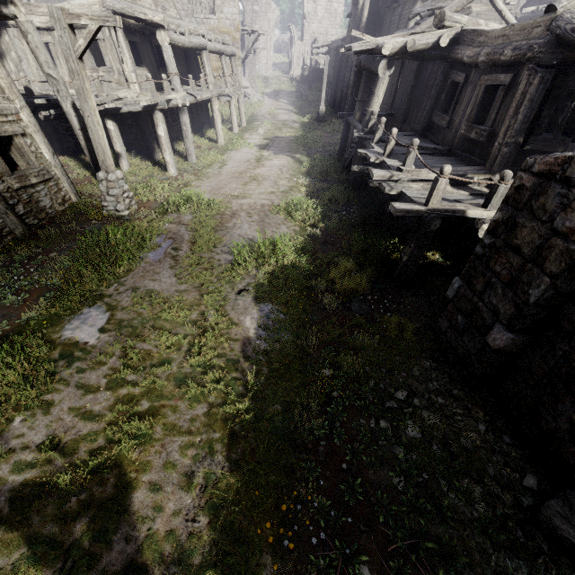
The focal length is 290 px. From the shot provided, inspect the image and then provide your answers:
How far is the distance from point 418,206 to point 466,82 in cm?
612

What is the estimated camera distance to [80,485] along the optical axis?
3184 millimetres

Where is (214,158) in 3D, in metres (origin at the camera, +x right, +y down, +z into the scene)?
(-3.83, -6.74, 15.02)

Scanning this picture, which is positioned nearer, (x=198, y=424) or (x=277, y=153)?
(x=198, y=424)

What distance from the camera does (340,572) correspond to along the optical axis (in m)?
2.87

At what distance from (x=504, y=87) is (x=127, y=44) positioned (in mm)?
14345

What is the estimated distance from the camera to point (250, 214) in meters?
9.27

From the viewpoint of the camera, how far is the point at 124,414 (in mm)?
3887

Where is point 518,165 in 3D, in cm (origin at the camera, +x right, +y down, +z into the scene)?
(591, -311, 734)

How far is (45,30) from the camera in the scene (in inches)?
481

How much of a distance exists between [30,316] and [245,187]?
8171 mm

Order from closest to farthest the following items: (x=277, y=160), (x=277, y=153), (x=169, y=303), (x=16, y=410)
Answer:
(x=16, y=410)
(x=169, y=303)
(x=277, y=160)
(x=277, y=153)

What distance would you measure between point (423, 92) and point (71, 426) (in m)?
14.6

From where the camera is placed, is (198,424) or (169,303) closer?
(198,424)

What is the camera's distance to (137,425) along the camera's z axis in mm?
3713

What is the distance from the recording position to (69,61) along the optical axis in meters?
6.95

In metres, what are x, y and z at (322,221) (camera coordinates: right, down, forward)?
(1.17, -2.19, 9.52)

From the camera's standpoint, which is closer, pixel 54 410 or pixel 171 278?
pixel 54 410

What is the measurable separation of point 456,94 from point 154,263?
34.0 ft

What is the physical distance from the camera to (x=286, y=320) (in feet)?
17.9

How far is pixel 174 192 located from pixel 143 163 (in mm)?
5402

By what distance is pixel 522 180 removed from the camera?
3.72 meters

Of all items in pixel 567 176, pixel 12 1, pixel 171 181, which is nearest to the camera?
pixel 567 176
